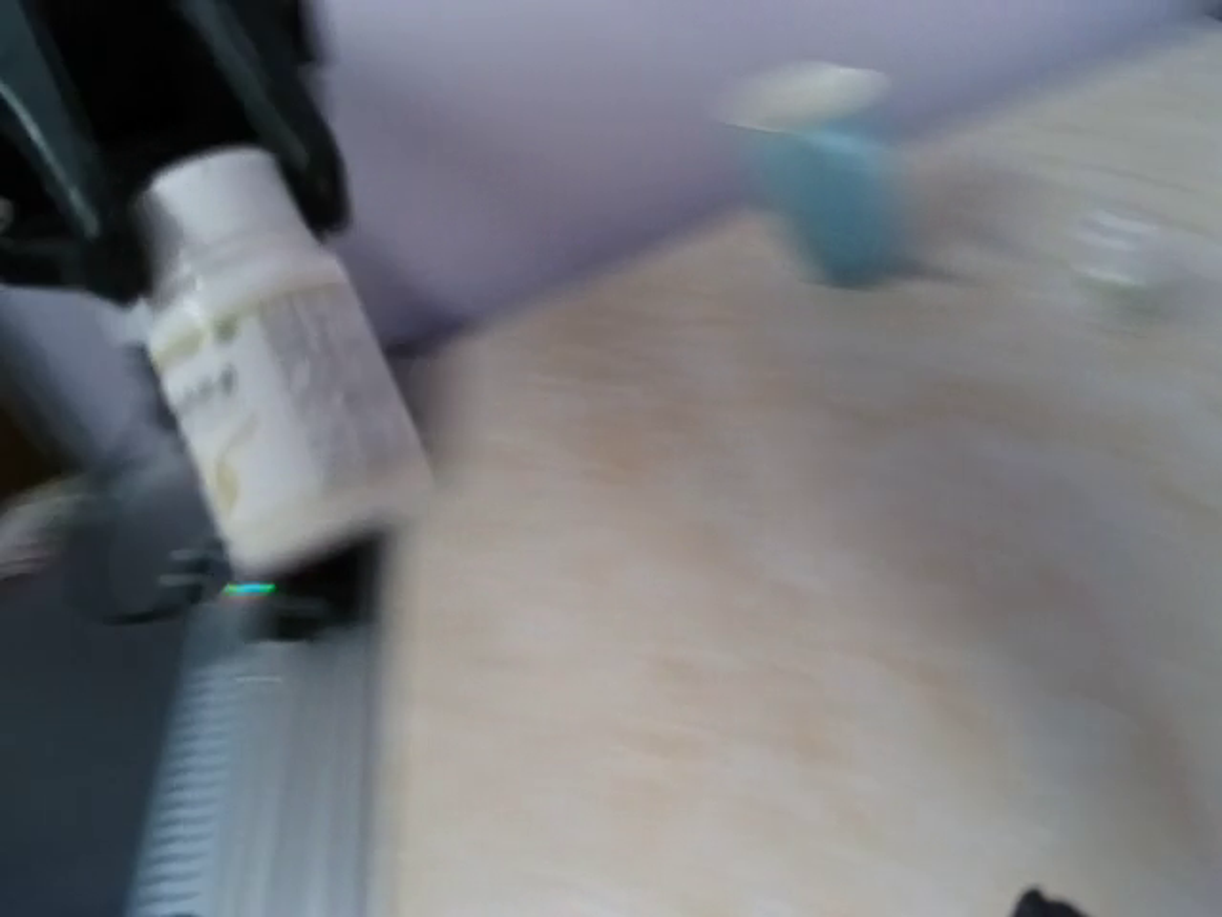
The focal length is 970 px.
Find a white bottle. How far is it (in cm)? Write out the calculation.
Pixel: (277, 383)
Opposite edges: (167, 393), (361, 312)
Size in the image = sqrt((361 - 167)^2 + (393 - 312)^2) = 210 px
Actual size ≈ 3.1 cm
Distance = focal length * actual size / size in the image = 970 * 3.1 / 210 = 14.3 cm
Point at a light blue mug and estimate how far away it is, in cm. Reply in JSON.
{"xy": [821, 161], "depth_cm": 49.8}
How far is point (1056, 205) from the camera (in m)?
0.553
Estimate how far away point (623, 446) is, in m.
0.541
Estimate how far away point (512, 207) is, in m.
0.707
